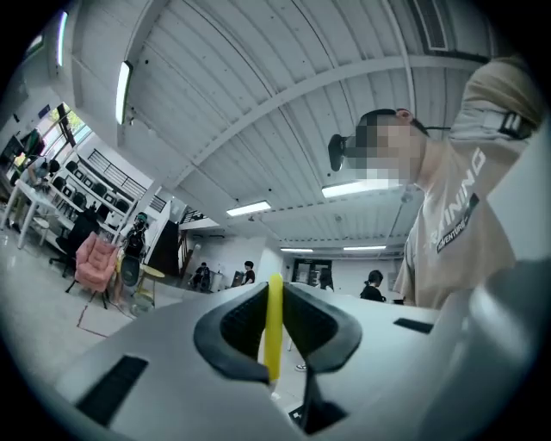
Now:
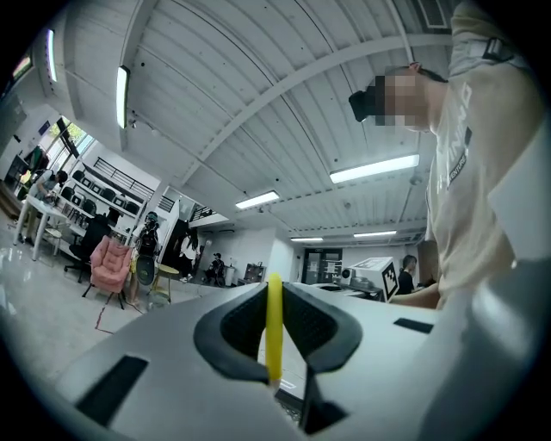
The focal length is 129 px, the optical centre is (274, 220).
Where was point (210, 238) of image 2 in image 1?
[199, 242]
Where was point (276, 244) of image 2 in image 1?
[266, 253]
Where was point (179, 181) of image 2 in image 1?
[172, 182]
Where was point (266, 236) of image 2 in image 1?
[256, 244]
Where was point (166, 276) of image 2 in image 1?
[151, 279]
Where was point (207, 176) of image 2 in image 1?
[200, 180]
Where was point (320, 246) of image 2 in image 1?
[310, 257]
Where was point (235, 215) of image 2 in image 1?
[226, 222]
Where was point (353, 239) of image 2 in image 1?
[343, 251]
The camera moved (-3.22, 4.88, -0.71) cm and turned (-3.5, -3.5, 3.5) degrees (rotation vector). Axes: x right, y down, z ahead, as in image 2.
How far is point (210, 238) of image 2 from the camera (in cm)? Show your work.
In image 1: (199, 242)
Lens distortion: too large to triangulate
Depth by eye ≈ 687.8 cm
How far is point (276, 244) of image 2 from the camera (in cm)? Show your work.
In image 1: (266, 253)
Lens distortion: small
With the camera's turn undone = (266, 253) rotated by (3.5, 3.5, -3.5) degrees = (276, 245)
Shift in y = 245 - 244 = 1 px, too small to triangulate
Depth by eye ≈ 464.4 cm
